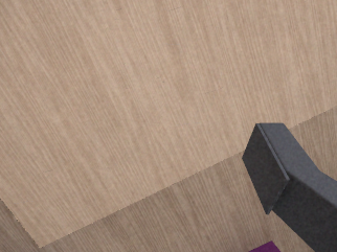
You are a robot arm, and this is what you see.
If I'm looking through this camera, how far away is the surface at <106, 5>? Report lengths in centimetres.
about 32.1 cm
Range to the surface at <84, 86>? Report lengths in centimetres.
about 35.2 cm
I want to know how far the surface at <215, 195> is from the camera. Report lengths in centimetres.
about 148.3 cm
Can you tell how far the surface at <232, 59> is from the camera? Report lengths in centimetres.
about 40.0 cm
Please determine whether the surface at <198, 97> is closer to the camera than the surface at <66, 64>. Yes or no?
no
